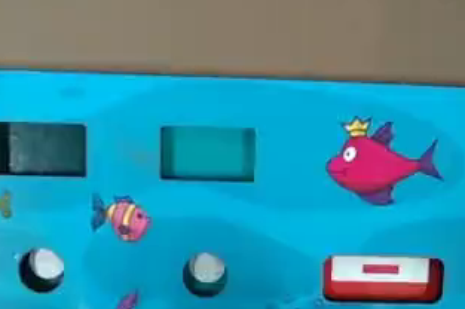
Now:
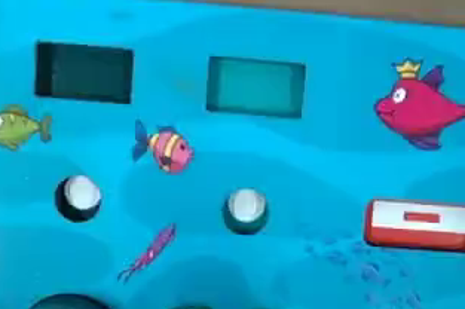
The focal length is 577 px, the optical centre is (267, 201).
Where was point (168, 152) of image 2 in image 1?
[126, 221]
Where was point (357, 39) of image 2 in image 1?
[305, 101]
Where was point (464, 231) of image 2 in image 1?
[423, 280]
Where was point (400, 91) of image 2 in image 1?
[350, 149]
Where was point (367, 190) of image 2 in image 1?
[324, 248]
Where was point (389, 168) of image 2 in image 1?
[345, 225]
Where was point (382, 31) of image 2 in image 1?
[329, 92]
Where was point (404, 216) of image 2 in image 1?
[363, 268]
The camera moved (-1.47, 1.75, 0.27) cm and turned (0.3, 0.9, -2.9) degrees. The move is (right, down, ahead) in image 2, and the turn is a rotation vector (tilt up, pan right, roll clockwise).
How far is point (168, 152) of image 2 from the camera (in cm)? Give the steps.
In image 1: (126, 221)
Lens distortion: small
Corrected for the turn = (126, 221) rotated by (-0.3, -0.9, 2.9) degrees = (115, 217)
Shift in y = 217 − 152 = 65 px
Pixels from centre = 217 − 201 = 16 px
Depth = (focal length × move down − pixels from centre × move ahead) ÷ shift = (577 × 1.75 − 16 × 0.27) ÷ 65 = (1009.75 − 4.32) ÷ 65 = 1005.43 ÷ 65 = 15.5 cm
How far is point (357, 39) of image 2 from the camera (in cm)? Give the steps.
In image 1: (305, 101)
Lens distortion: small
Corrected for the turn = (305, 101) rotated by (-0.3, -0.9, 2.9) degrees = (301, 106)
Shift in y = 106 − 39 = 67 px
Pixels from centre = 106 − 201 = -95 px
Depth = (focal length × move down − pixels from centre × move ahead) ÷ shift = (577 × 1.75 − (-95) × 0.27) ÷ 67 = (1009.75 − (-25.65)) ÷ 67 = 1035.4 ÷ 67 = 15.5 cm
